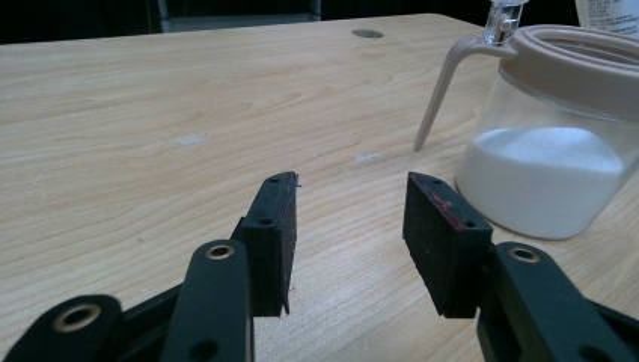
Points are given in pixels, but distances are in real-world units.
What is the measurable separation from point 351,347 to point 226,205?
3.96 inches

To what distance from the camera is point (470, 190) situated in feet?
0.640

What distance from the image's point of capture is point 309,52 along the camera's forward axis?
406 mm

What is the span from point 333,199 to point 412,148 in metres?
0.088

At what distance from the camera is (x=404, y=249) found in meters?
0.169

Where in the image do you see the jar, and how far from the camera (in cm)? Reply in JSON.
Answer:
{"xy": [550, 166], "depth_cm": 15.8}

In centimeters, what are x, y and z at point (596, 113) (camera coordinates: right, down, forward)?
(11.6, -2.8, 13.6)

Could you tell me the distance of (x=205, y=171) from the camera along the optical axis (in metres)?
0.208

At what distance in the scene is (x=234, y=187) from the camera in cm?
19.8

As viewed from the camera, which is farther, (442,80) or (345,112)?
(345,112)

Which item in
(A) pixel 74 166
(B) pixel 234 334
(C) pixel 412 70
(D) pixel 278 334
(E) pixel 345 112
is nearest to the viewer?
(B) pixel 234 334

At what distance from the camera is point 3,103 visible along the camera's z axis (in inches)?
10.02

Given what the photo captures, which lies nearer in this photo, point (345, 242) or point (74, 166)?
point (345, 242)

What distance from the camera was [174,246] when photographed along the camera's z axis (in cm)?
16.0

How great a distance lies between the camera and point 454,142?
10.17 inches

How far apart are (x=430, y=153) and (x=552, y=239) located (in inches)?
3.75

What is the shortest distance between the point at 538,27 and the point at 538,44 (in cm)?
4.5

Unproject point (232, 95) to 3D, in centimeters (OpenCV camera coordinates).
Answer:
(-7.8, -7.7, 29.4)
